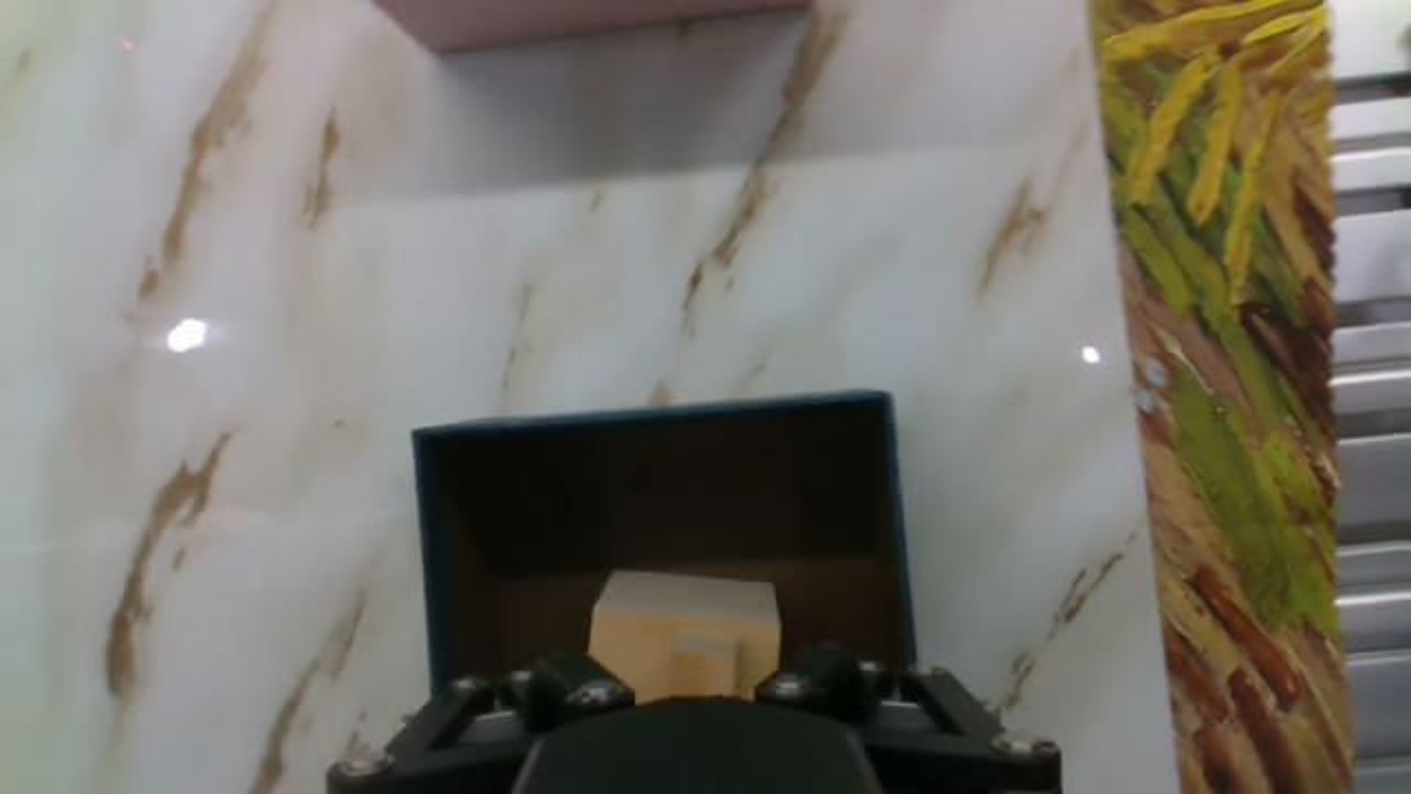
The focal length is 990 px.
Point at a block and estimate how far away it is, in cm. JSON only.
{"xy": [682, 631], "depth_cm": 30.5}
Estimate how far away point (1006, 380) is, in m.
0.362
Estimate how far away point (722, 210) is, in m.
0.366
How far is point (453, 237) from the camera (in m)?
0.370
